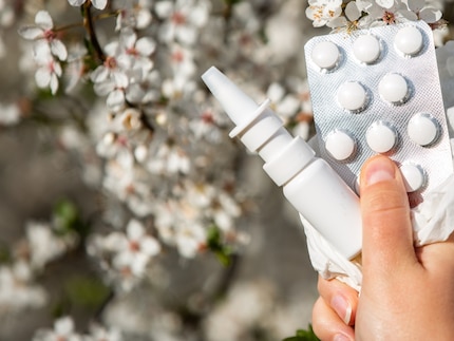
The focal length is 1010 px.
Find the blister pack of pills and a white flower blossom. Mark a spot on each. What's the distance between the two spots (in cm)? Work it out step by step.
Blister pack of pills: at (381, 103), depth ≈ 51.5 cm
White flower blossom: at (44, 35), depth ≈ 59.7 cm
Offset across the image ≈ 20.0 cm
Depth offset = 59.7 − 51.5 = 8.2 cm
Total distance = √(offset across the image² + depth offset²) = √(20.0² + 8.2²) = 21.6 cm
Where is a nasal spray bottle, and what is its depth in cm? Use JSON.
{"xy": [292, 166], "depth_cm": 48.6}
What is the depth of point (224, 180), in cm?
74.0
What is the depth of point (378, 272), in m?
0.487
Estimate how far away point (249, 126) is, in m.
0.485
